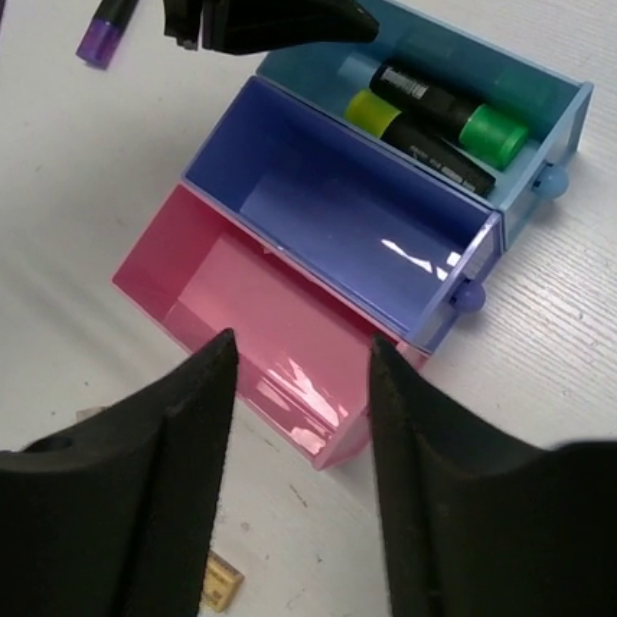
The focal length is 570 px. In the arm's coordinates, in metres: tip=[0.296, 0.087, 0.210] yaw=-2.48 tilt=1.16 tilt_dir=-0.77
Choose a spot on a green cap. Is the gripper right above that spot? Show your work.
Green cap: pixel (490, 136)
Where the gripper would land: (419, 389)
Gap right in the picture ≈ 0.051 m
Gap up in the picture ≈ 0.143 m
Picture right, in the arm's axes = (cos(yaw), sin(yaw)) = (cos(-2.48), sin(-2.48)) = (-0.789, -0.614)
Picture up, in the arm's axes = (-sin(yaw), cos(yaw)) = (0.614, -0.789)
Move = gap right × picture right + gap up × picture up = 0.051 × (-0.789, -0.614) + 0.143 × (0.614, -0.789) = (0.048, -0.144) m
New position = tip + move = (0.296, 0.087) + (0.048, -0.144) = (0.344, -0.057) m
Distance to move = √(0.048² + (-0.144)²) = 0.152 m
Lined up (within 0.02 m)? 0.152 ≥ 0.02, so no
